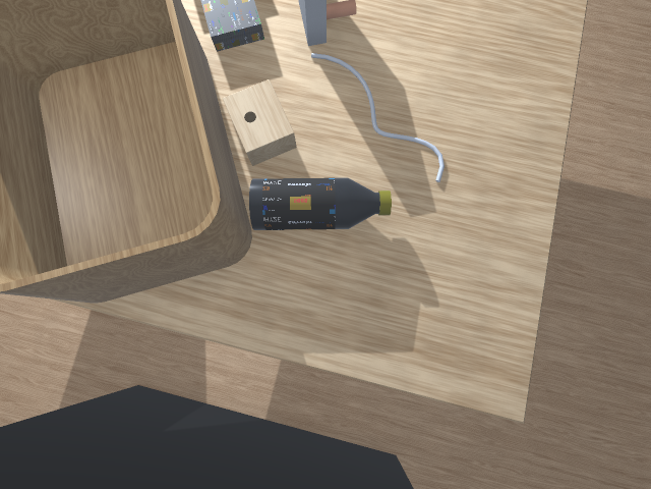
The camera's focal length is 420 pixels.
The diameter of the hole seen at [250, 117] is 1.5 centimeters.
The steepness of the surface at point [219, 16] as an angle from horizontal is 0 deg.
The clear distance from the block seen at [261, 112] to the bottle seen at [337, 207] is 3.2 centimeters.
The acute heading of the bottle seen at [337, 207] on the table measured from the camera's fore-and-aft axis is 89 deg.
